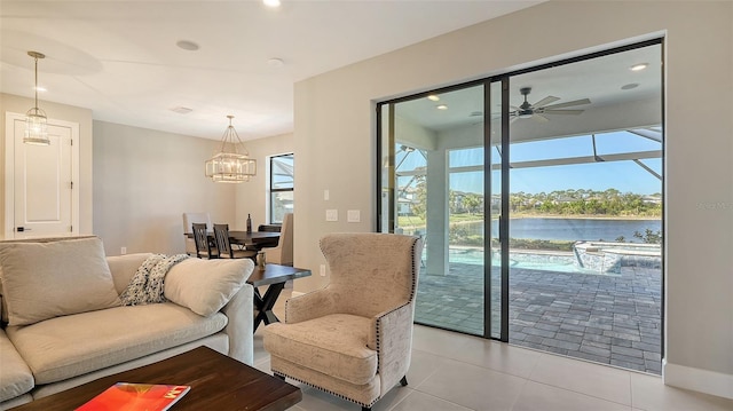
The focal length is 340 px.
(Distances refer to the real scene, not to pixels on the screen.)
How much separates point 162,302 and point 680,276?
338 cm

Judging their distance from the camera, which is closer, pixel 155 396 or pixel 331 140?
pixel 155 396

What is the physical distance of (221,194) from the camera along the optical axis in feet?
25.2

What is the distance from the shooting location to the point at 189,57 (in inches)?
138

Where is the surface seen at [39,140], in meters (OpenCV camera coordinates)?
(-3.28, -0.66, 3.43)

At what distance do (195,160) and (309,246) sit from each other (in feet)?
15.0

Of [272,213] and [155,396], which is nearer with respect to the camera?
[155,396]

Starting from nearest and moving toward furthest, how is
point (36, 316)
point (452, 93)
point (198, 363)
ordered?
point (198, 363) < point (36, 316) < point (452, 93)

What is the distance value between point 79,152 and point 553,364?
21.0ft

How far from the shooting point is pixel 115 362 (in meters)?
1.70

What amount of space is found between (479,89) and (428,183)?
990 millimetres

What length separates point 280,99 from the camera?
4832 millimetres

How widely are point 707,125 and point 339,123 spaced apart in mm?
2990

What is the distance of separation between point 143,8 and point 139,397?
282 centimetres

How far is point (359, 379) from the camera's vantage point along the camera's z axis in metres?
1.70

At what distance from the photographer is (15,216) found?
4.48 meters

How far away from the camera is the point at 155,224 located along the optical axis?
655cm

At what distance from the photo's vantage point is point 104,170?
19.4 feet

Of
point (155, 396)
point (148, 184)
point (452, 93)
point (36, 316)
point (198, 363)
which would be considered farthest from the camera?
point (148, 184)

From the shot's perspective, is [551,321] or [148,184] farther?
[148,184]

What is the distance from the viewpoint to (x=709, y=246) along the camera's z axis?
209cm

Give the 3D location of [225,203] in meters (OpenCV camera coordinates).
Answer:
(-3.21, -0.05, 7.76)

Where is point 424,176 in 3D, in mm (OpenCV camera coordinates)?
(593, -294, 3506)
